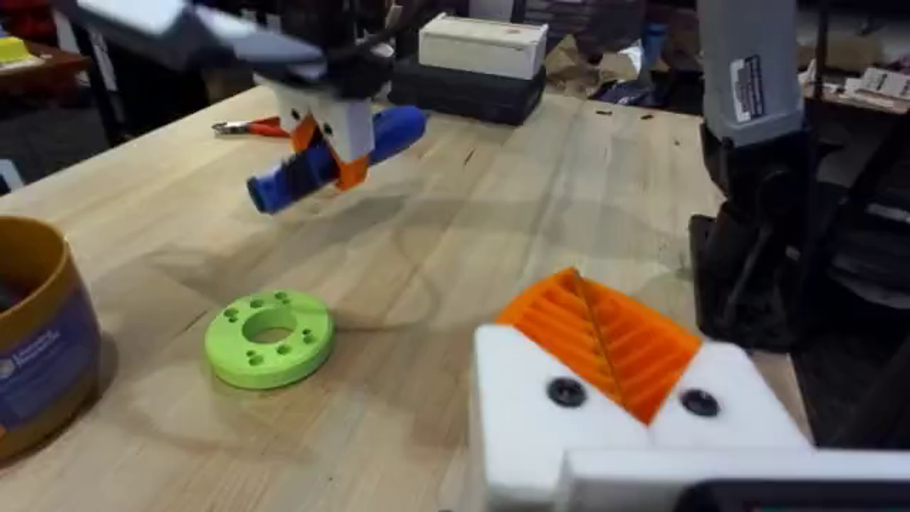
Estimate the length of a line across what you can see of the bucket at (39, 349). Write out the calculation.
Actual size: about 12.9 cm
Edges: (50, 225), (50, 435)
Size in the image = 435 - 225 = 210 px
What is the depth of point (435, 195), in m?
0.60
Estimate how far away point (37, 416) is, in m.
0.30
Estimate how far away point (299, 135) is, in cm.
46.3
